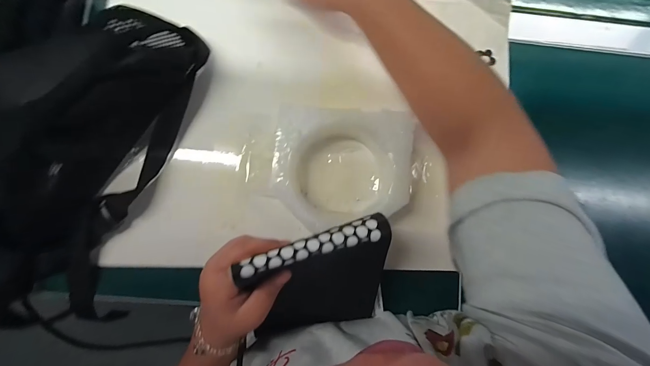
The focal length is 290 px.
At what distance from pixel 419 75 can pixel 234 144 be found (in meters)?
0.212

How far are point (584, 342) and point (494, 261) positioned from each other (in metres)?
0.063

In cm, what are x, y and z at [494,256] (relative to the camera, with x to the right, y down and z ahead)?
(12.1, 5.2, 20.9)

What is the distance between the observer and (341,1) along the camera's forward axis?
0.301 m

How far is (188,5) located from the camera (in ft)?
1.136

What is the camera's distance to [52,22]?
12.54 inches

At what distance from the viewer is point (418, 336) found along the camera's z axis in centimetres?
25.3

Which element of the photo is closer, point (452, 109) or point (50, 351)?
point (452, 109)

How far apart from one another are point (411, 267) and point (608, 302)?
0.588 feet

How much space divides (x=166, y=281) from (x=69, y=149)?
193 millimetres

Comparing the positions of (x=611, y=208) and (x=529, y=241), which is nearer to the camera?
(x=529, y=241)

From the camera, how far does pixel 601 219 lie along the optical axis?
0.356 metres

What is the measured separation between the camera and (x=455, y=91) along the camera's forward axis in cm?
27.3

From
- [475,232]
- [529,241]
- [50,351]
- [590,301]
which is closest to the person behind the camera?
[590,301]

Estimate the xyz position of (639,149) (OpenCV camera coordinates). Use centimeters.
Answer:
(38.8, -4.1, 36.0)

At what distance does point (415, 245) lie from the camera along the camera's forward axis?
335mm

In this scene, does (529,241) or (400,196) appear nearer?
(529,241)

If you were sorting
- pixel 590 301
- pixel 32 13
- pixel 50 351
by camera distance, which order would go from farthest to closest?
1. pixel 50 351
2. pixel 32 13
3. pixel 590 301

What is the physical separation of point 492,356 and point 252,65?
1.187 ft

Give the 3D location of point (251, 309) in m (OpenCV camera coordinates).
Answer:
(-0.064, 0.111, 0.255)

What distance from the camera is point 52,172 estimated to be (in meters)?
0.291

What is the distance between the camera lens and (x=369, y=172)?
0.345 meters

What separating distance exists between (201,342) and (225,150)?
0.198 meters
